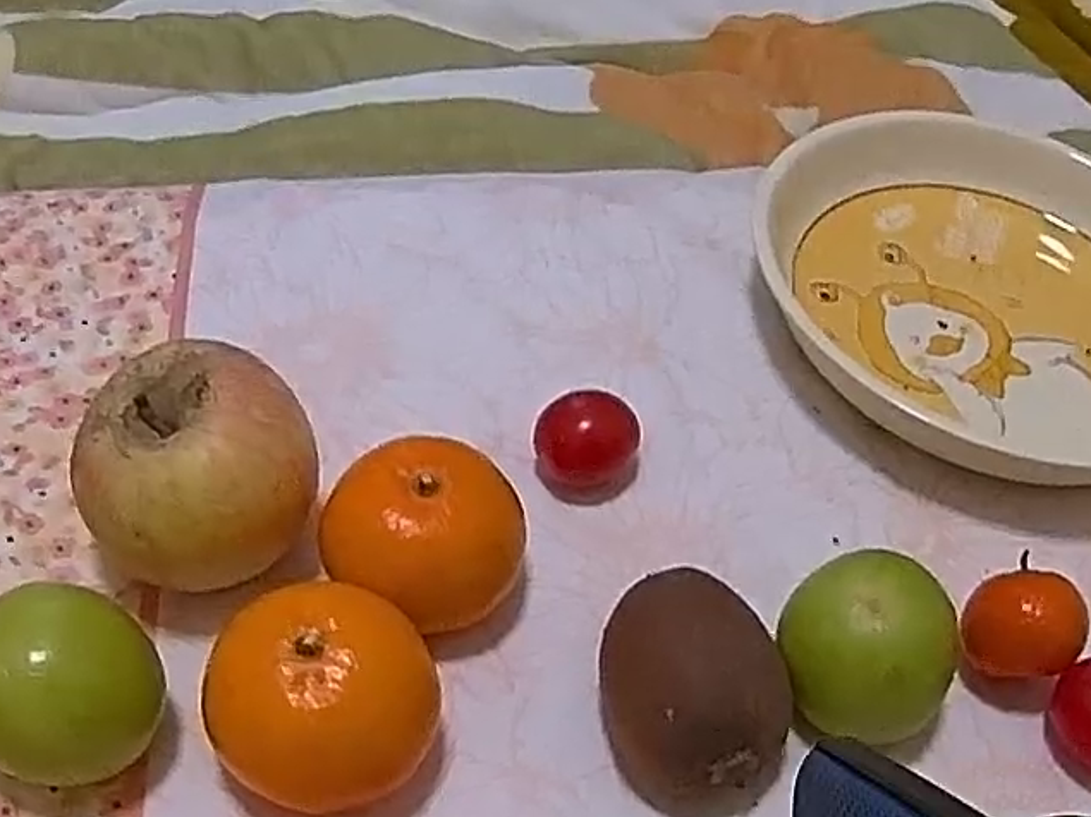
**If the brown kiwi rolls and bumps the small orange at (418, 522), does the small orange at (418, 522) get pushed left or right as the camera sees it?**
Left.

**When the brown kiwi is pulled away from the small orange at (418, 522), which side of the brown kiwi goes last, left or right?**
Left.

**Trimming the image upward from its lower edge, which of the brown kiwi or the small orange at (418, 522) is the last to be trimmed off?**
The small orange.

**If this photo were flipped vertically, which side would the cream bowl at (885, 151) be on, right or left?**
Right.

